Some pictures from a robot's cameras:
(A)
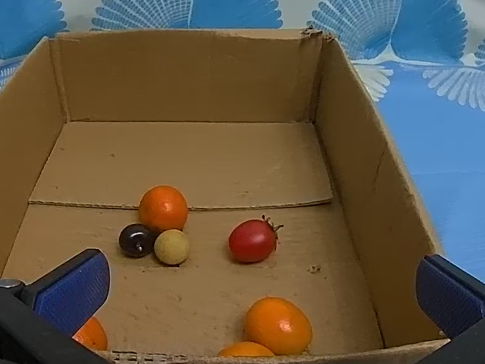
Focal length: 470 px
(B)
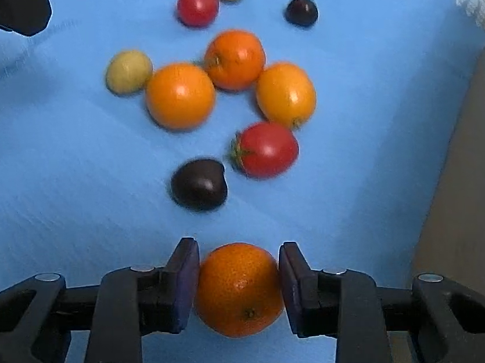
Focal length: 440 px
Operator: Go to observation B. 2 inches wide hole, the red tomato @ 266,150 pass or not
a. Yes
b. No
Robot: a.
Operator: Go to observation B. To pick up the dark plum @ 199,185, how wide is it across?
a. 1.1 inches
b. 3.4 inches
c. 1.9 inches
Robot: a.
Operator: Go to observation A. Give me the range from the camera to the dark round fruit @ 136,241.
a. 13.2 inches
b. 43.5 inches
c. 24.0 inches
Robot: a.
